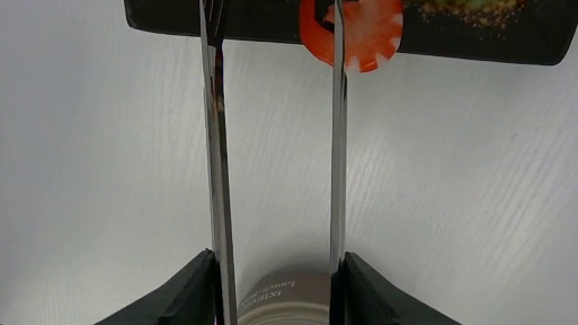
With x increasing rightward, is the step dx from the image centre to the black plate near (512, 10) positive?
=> Yes
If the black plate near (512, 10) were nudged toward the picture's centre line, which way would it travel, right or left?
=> Left
